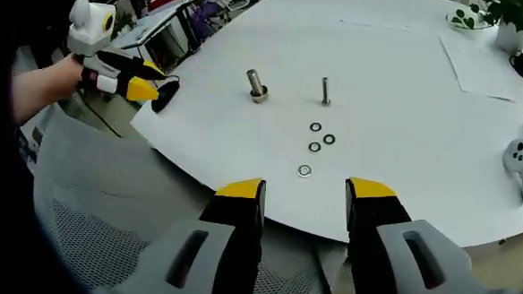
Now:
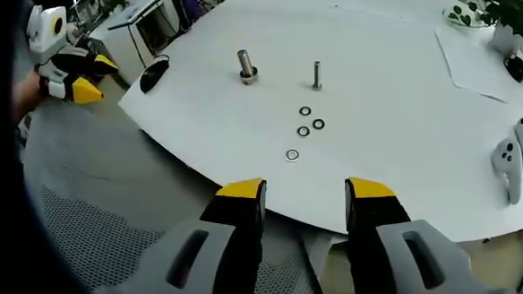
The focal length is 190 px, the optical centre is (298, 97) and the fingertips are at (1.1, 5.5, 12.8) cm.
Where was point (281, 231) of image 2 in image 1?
[294, 244]
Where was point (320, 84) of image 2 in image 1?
[329, 100]
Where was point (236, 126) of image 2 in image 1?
[248, 144]
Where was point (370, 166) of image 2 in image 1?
[380, 176]
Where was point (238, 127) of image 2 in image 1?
[250, 145]
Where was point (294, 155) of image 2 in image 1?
[306, 171]
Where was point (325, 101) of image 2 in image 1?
[335, 116]
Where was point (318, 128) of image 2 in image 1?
[329, 143]
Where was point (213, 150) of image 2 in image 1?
[225, 167]
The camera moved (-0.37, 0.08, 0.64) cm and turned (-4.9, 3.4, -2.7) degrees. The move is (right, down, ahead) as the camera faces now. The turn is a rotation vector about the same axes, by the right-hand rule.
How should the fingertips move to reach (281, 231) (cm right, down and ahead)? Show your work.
In image 1: (294, 244)
Lens distortion: too large to triangulate
Depth ≈ 19.3 cm
Right of the camera ≈ -2.1 cm
Down from the camera ≈ 16.8 cm
Offset = (right, down, depth) − fingertips = (-2.1, 16.8, 19.3) − (1.1, 5.5, 12.8) = (-3.2, 11.3, 6.5) cm
Between the fingers? no
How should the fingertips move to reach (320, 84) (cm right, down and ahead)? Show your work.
In image 1: (329, 100)
Lens distortion: small
With the camera's turn undone = (329, 100) rotated by (4.9, -3.4, 2.7) degrees = (318, 85)
Parallax in x = 318 − 320 = -2 px, too small to triangulate
Depth ≈ 34.1 cm
Right of the camera = (x − centre x) × depth / focal length = (320 − 298) × 34.1 / 190 = 3.9 cm
Down from the camera = (y − centre y) × depth / focal length = (84 − 97) × 34.1 / 190 = -2.3 cm
Offset = (right, down, depth) − fingertips = (3.9, -2.3, 34.1) − (1.1, 5.5, 12.8) = (2.8, -7.8, 21.3) cm
Between the fingers? no
